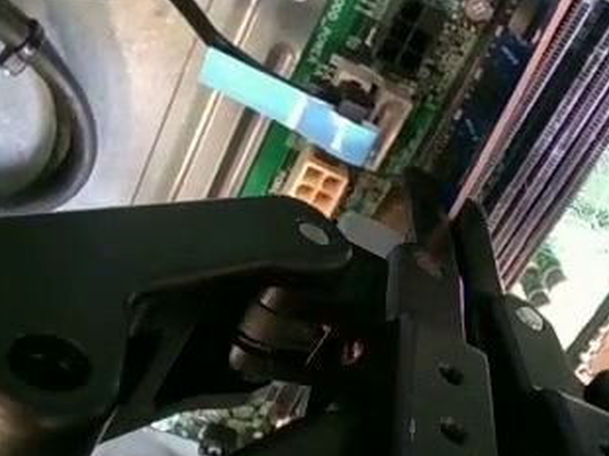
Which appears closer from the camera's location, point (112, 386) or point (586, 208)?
point (112, 386)

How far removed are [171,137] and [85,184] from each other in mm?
25

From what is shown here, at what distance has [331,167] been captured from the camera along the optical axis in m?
0.161

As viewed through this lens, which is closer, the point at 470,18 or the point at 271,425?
the point at 470,18

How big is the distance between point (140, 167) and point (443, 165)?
7.4 centimetres

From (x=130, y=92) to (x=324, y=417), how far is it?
11.6cm

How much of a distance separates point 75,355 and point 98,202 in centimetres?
12.8

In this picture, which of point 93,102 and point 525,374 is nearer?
point 525,374

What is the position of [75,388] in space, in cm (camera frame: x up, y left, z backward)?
(-1.4, 2.0, -7.0)

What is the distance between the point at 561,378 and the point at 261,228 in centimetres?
4.7

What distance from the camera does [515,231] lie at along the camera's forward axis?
0.174 m

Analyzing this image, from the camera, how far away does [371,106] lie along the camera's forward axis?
16.1 cm

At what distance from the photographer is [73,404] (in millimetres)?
68

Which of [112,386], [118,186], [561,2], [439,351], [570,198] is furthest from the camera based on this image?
[118,186]

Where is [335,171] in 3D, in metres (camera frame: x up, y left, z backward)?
(0.012, -0.007, -0.161)

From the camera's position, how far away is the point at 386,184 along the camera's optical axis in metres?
0.175

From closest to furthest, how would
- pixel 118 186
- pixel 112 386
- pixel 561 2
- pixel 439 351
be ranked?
pixel 112 386 → pixel 439 351 → pixel 561 2 → pixel 118 186

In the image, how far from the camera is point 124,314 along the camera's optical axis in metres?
0.080

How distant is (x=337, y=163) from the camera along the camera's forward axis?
0.529 feet

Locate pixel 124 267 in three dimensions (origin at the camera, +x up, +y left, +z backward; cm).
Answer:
(-0.4, 1.9, -8.7)

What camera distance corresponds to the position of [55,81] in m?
0.172

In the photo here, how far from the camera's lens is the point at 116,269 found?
86 mm

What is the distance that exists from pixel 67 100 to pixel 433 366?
117mm
